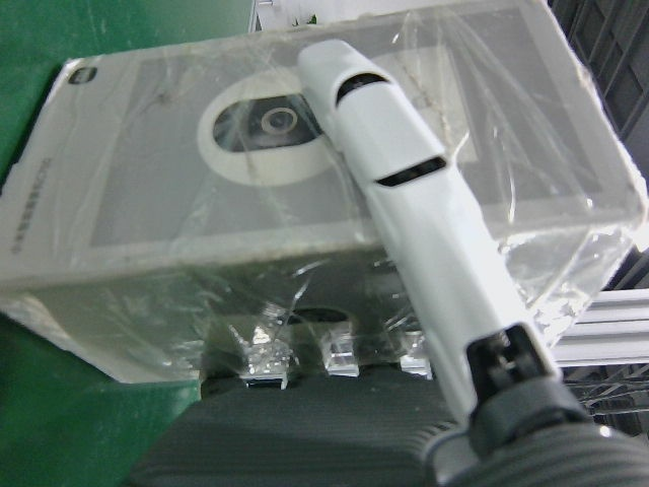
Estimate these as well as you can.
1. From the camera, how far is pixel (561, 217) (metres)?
0.170 m, roughly.
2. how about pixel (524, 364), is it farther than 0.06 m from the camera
yes
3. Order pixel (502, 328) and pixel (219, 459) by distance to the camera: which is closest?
It looks like pixel (502, 328) is nearer.
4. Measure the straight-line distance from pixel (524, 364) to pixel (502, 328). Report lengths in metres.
Straight line: 0.009 m.
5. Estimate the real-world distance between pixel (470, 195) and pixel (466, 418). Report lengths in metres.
Roughly 0.086 m in a straight line.
